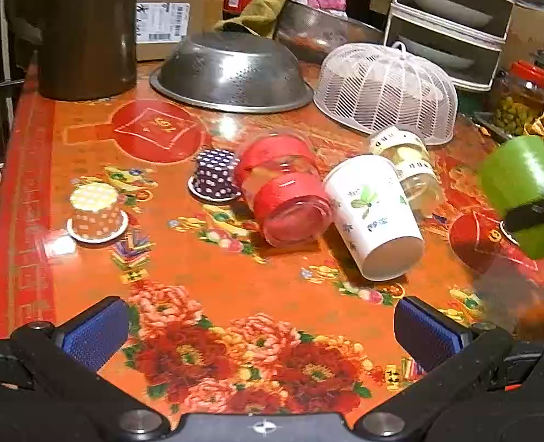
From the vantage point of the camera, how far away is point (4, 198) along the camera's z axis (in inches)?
12.24

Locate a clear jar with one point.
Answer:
(406, 158)

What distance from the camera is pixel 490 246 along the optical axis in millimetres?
368

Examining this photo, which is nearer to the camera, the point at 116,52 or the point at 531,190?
the point at 531,190

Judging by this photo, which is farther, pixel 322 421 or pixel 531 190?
pixel 531 190

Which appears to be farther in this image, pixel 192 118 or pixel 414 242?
pixel 192 118

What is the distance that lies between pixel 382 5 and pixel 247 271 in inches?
51.71

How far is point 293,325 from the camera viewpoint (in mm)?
264

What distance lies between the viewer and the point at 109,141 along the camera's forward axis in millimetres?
416

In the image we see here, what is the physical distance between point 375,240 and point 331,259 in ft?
0.19

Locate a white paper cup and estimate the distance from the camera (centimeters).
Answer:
[373, 214], 28.2 centimeters

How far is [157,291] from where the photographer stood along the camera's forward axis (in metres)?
0.27

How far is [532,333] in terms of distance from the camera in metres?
0.28

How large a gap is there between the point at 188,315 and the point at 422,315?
0.17m

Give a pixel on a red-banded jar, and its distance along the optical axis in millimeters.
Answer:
[285, 189], 288 millimeters

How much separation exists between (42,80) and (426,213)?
51.6cm

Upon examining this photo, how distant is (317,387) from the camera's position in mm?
228

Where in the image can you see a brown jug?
(90, 7)

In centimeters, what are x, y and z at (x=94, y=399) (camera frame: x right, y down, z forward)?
(-3.2, 3.3, 6.5)

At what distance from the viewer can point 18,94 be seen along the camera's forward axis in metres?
0.97

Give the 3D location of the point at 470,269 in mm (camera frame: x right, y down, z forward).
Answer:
(177, 45, 336)
